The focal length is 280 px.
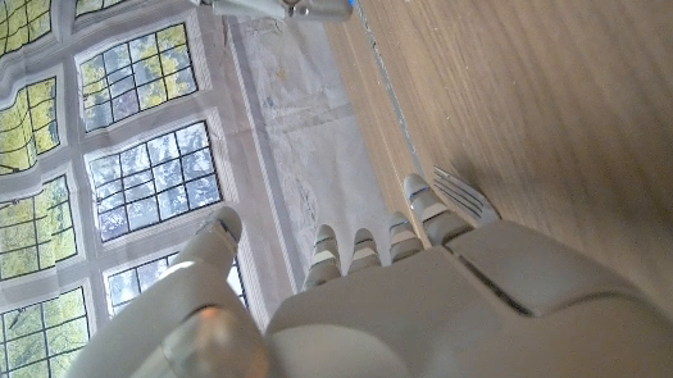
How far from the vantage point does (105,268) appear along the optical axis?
0.541m

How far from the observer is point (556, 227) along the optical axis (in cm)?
13.7

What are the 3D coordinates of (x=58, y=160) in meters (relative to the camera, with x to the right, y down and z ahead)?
(-0.612, -0.057, 0.591)

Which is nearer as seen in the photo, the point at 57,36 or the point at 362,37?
the point at 362,37

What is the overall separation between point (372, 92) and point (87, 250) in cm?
63.1

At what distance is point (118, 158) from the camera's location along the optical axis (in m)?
0.576

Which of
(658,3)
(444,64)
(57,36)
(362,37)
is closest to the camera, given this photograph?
(658,3)

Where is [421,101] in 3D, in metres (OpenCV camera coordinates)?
(0.069, -0.065, 0.242)

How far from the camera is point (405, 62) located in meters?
0.246

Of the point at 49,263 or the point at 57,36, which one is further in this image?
the point at 57,36

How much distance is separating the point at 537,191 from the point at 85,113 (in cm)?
81.3

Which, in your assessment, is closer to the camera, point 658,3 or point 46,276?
point 658,3

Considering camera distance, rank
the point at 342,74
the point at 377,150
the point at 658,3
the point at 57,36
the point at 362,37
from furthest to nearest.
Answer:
the point at 57,36 → the point at 342,74 → the point at 377,150 → the point at 362,37 → the point at 658,3

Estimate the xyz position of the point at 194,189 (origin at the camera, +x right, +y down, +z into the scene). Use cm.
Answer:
(-28.5, 0.0, 55.3)

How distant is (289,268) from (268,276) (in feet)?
0.134

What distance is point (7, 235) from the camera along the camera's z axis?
1.913 feet

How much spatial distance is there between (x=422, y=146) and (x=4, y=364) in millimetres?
875

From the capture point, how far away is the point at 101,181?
0.571m

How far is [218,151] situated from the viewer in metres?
0.566

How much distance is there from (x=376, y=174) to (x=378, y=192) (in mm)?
34

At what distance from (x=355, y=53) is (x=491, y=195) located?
0.298 m

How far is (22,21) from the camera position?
0.673 metres

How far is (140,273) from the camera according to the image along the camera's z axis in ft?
1.742
